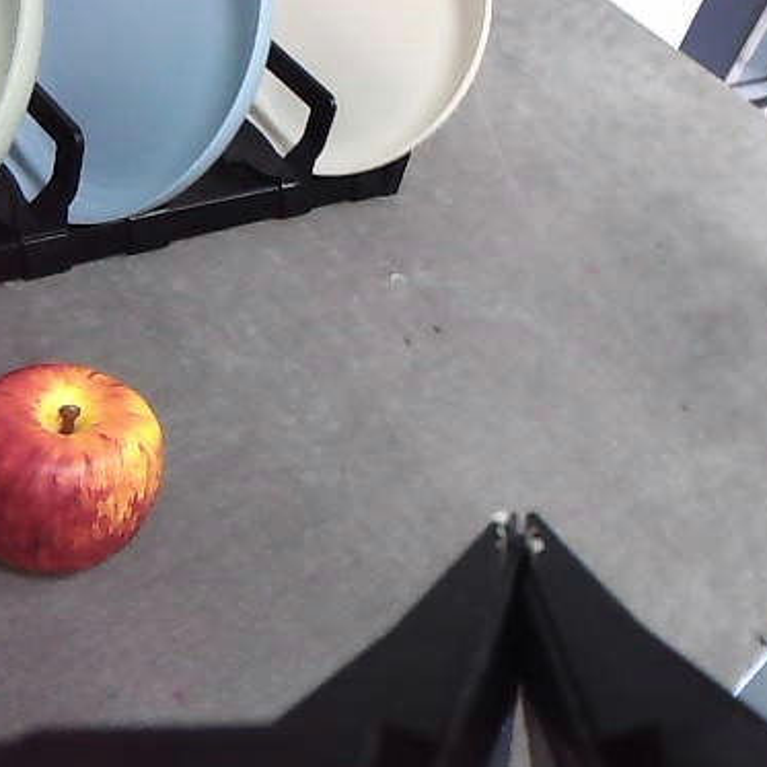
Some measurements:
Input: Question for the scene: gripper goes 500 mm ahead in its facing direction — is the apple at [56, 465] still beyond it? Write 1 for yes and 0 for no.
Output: 0
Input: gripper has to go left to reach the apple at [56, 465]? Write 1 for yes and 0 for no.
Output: 1
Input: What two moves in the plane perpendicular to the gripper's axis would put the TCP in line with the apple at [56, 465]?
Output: 165 mm to the left, 82 mm down
